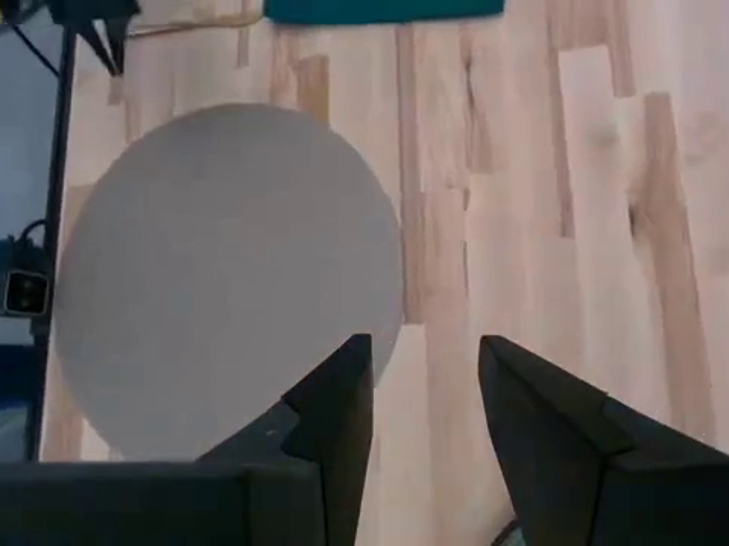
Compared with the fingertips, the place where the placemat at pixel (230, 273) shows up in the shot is higher.
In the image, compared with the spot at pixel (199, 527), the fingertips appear higher.
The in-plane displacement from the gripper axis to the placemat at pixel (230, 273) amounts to 16.2 cm left and 11.5 cm down.
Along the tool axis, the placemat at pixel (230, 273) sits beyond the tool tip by 35.8 cm.
